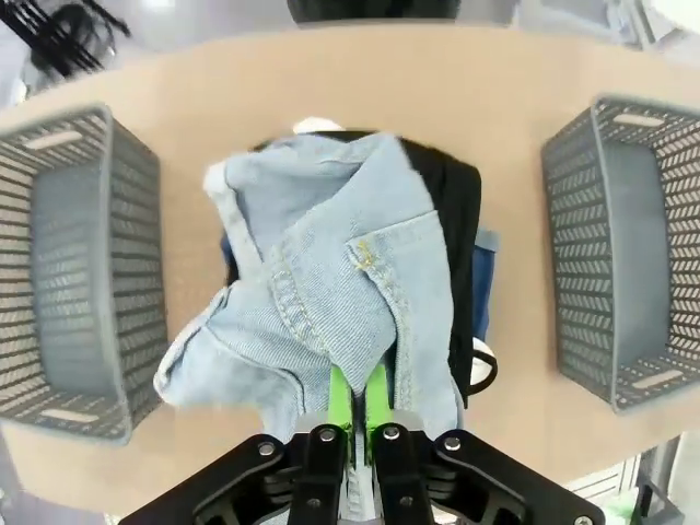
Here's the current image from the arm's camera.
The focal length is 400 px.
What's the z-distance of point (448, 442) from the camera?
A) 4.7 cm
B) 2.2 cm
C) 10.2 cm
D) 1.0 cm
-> C)
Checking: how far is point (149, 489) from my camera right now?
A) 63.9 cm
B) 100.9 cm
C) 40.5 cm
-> C)
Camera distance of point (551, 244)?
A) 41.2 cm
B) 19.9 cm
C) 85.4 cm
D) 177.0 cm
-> A)
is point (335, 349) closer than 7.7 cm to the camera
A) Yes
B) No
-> B)
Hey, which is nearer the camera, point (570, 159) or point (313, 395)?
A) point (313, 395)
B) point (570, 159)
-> A)
